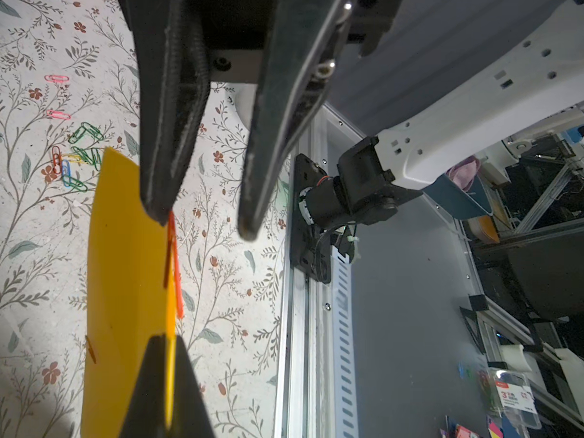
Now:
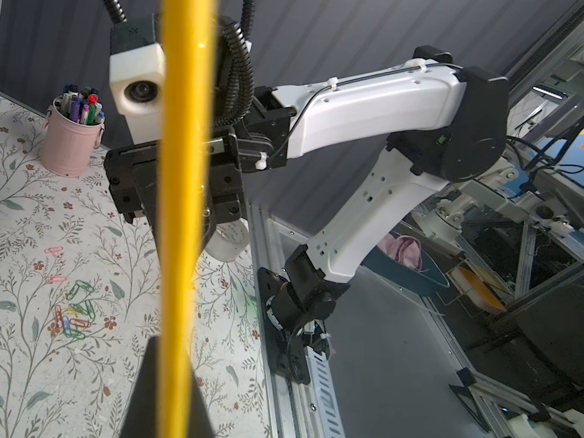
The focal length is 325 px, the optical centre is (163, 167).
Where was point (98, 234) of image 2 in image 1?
[116, 72]
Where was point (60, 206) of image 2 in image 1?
[69, 25]
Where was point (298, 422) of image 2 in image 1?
[310, 318]
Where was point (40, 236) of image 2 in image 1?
[40, 57]
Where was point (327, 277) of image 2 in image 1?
[396, 181]
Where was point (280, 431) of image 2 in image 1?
[290, 323]
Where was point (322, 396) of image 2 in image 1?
[338, 297]
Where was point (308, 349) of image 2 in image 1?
[333, 249]
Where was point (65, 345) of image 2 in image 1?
[62, 195]
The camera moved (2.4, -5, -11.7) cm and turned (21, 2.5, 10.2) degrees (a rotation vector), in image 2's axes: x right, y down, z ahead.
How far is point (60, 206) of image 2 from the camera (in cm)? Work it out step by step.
Same point in image 1: (69, 25)
Lens distortion: small, but non-square pixels can throw off triangulation
Depth by eye ≈ 56.3 cm
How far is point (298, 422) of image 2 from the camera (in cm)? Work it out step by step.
Same point in image 1: (310, 318)
Lens distortion: small, but non-square pixels can throw off triangulation
Depth by eye ≈ 45.8 cm
